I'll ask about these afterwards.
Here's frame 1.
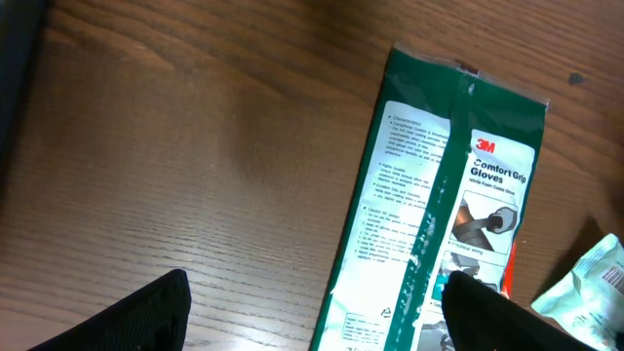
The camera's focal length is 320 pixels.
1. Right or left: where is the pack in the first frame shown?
right
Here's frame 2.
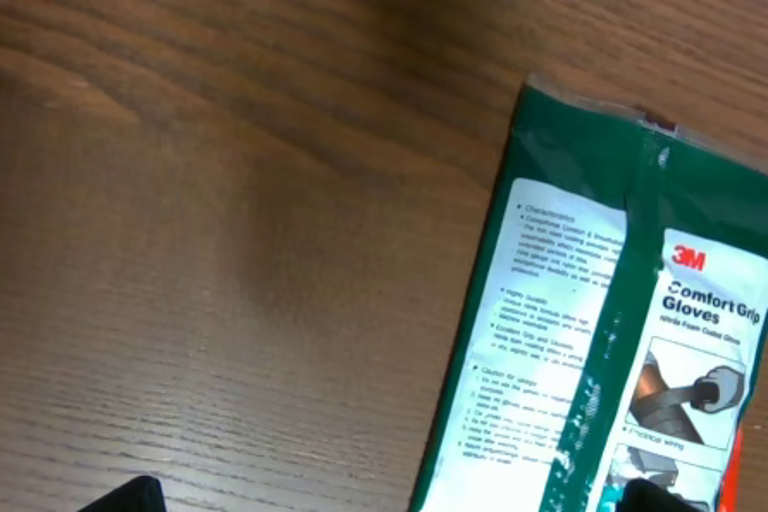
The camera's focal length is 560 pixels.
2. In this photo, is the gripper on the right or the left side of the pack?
left
